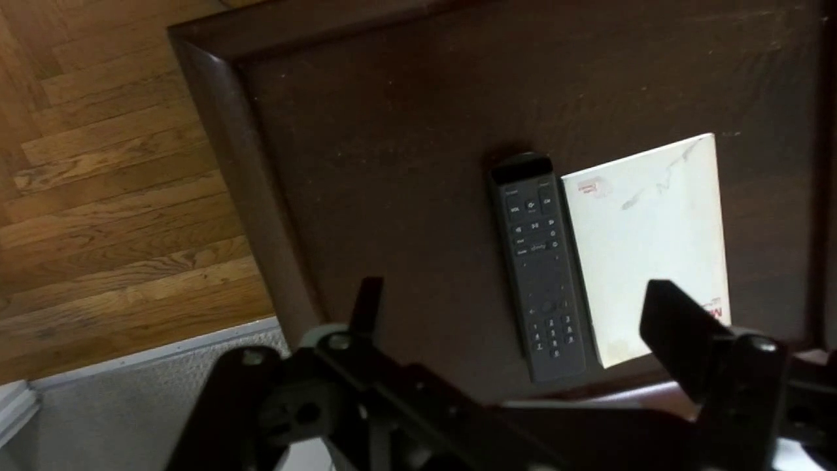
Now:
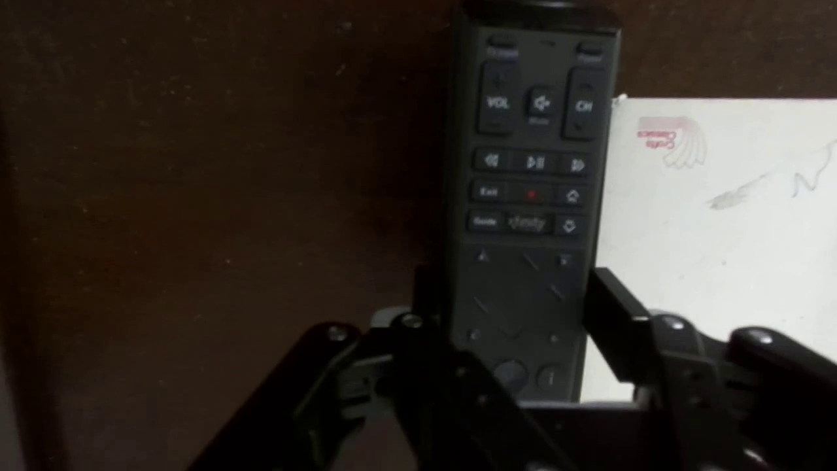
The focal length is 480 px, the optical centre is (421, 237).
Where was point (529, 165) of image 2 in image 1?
[533, 227]
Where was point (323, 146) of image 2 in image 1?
[442, 231]
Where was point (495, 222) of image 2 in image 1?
[526, 251]
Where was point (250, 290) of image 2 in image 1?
[424, 299]
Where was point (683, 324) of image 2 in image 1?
on the gripper
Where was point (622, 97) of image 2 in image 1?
[567, 175]
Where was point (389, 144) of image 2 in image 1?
[470, 222]
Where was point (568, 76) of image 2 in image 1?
[538, 192]
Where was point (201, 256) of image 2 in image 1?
[400, 290]
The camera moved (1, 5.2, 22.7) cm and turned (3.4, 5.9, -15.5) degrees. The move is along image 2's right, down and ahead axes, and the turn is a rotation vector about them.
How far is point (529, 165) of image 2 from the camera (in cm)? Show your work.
In image 1: (533, 227)
Lens distortion: small
With the camera's turn undone = (533, 227) rotated by (-3.4, -5.9, 15.5) degrees = (478, 278)
Parallax in y = 278 - 165 = 113 px
Pixels from centre = 278 - 237 = 41 px
Depth = (focal length × move down - pixels from centre × move ahead) / parallax = (480 × 5.2 - 41 × 22.7) / 113 = (2496 - 930.7) / 113 = 1565.3 / 113 = 13.9 cm
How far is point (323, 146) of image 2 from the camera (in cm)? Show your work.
In image 1: (442, 231)
Lens distortion: small
With the camera's turn undone = (442, 231) rotated by (-3.4, -5.9, 15.5) degrees = (390, 258)
Parallax in y = 258 - 146 = 112 px
Pixels from centre = 258 - 237 = 21 px
Depth = (focal length × move down - pixels from centre × move ahead) / parallax = (480 × 5.2 - 21 × 22.7) / 112 = (2496 - 476.7) / 112 = 2019.3 / 112 = 18.0 cm
